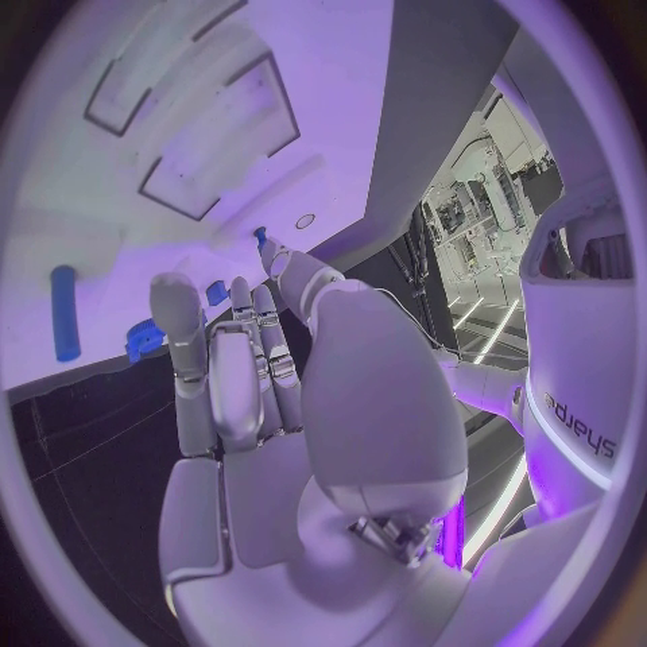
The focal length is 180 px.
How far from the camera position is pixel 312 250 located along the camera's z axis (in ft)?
0.919

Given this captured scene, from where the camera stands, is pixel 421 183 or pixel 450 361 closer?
pixel 421 183

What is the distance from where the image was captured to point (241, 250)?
16.7cm

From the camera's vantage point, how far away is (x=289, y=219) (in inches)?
6.41

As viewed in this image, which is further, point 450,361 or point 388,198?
point 450,361

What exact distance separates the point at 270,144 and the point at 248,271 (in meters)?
0.164

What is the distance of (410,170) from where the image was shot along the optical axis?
0.609 feet

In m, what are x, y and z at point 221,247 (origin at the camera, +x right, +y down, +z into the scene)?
(-0.085, -0.054, 0.144)

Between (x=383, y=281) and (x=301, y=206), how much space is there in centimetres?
58.1

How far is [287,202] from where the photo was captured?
140 mm

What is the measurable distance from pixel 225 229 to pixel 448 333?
157.9 centimetres

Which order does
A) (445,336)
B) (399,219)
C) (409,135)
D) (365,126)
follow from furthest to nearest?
1. (445,336)
2. (399,219)
3. (409,135)
4. (365,126)

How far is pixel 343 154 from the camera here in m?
0.118

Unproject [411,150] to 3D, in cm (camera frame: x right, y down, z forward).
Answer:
(10.3, -14.9, 14.7)

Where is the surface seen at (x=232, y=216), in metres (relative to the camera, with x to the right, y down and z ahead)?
(-0.063, -0.064, 0.119)

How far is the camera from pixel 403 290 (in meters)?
0.673

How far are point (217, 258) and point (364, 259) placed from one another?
0.571 m

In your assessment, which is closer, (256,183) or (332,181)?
(256,183)

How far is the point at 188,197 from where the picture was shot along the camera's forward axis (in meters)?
0.066

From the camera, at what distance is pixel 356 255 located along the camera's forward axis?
0.514m

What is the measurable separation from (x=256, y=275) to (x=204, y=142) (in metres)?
0.204

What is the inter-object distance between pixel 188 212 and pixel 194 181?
1.7 cm

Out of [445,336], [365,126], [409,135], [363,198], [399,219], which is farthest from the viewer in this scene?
[445,336]
